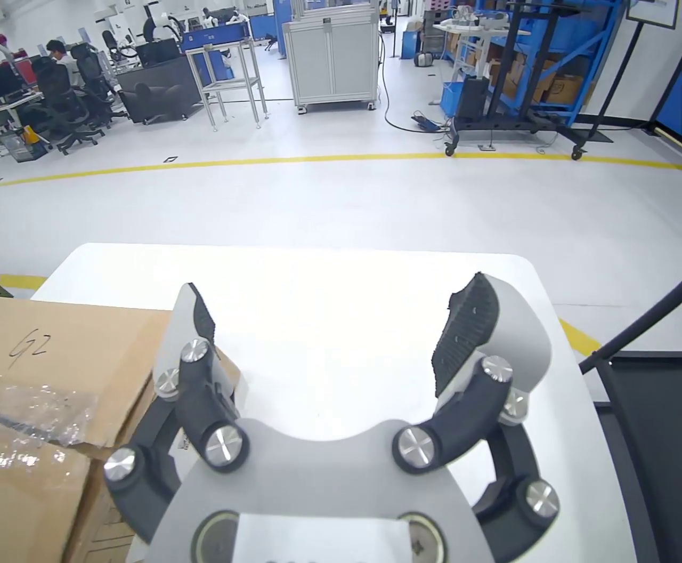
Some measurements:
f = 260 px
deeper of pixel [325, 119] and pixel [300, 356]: pixel [325, 119]
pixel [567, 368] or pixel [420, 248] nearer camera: pixel [567, 368]
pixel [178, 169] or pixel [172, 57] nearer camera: pixel [178, 169]
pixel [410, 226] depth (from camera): 5 feet
